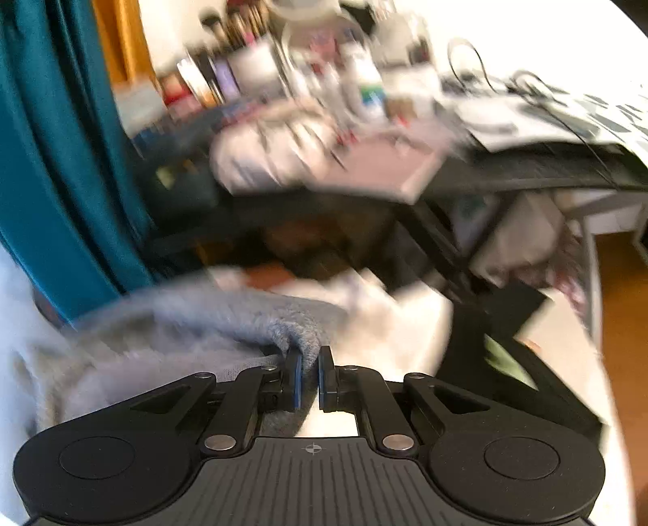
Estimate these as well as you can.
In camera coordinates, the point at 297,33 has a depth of 55 cm.
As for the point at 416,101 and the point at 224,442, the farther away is the point at 416,101.
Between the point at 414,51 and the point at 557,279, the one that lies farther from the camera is the point at 557,279.
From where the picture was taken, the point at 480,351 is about 27 cm away.
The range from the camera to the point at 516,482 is 4 cm.
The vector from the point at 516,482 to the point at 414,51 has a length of 79 cm.
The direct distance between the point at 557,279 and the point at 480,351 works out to 69 cm.
